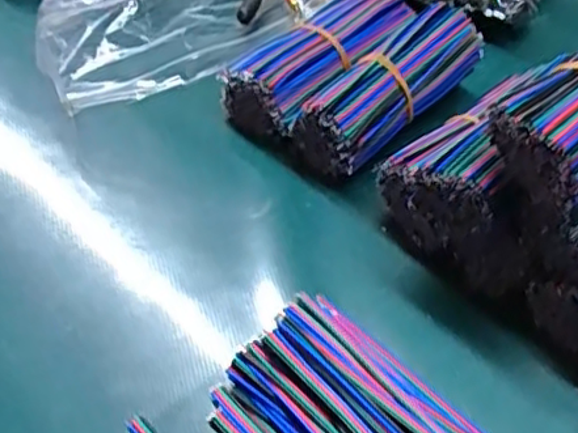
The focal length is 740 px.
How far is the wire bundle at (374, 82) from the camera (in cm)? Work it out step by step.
Edges: (299, 162), (469, 17)
Physical size ≈ 10.8 cm
Size in pixels = √((469 - 299)² + (162 - 17)²) = 223 px
Depth = focal length × physical size / size in pixels = 740 × 10.8 / 223 = 35.8 cm
